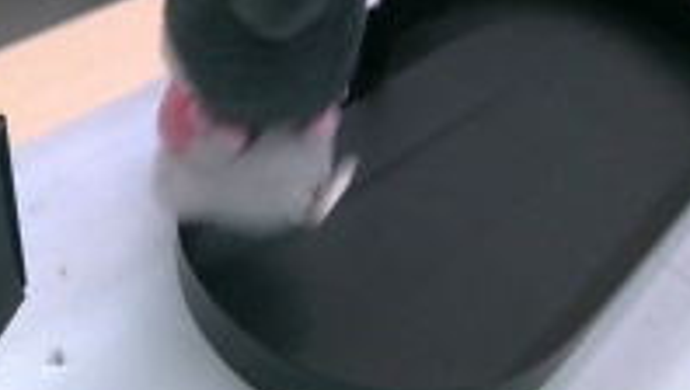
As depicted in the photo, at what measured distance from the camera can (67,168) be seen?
0.969 ft

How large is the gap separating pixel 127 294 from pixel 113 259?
0.016 m

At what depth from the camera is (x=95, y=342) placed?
9.85 inches

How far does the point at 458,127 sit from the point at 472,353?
111 millimetres

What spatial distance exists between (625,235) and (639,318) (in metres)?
0.038

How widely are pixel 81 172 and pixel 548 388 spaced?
18.8 cm

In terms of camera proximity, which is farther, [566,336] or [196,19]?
[566,336]

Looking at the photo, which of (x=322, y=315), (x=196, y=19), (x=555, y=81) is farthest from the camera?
(x=555, y=81)

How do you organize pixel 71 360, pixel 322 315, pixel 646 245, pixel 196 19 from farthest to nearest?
pixel 646 245 → pixel 322 315 → pixel 71 360 → pixel 196 19

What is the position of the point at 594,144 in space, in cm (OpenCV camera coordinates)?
(11.0, -2.3, 34.1)

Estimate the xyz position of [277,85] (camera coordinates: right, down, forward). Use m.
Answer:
(-0.019, -0.030, 0.206)

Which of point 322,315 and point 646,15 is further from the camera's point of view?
point 646,15

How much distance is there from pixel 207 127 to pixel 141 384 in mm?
86

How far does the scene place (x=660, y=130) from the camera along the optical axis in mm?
352

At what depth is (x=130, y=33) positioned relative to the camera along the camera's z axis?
0.385 metres

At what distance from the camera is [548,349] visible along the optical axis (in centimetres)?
26.6

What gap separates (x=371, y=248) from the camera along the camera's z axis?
0.943ft

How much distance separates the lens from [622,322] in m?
0.281

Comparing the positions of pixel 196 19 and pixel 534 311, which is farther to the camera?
pixel 534 311

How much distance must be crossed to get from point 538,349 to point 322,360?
7.4 centimetres

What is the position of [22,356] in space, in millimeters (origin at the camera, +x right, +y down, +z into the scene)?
(-103, 51, 242)

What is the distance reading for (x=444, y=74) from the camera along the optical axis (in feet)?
1.179

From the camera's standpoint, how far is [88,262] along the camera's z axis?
26.9cm
